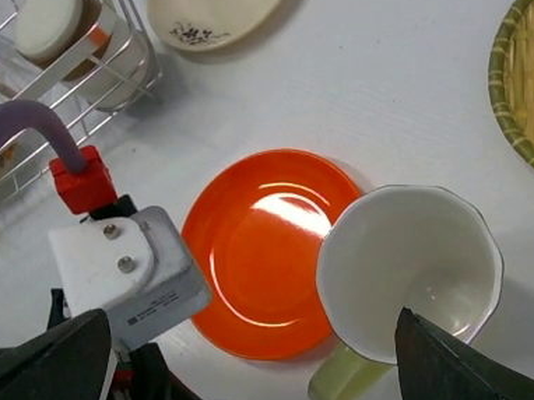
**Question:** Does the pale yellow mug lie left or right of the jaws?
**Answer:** Right

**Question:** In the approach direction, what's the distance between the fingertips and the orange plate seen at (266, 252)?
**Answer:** 175 millimeters

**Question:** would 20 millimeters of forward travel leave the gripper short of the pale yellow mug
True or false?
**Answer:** True

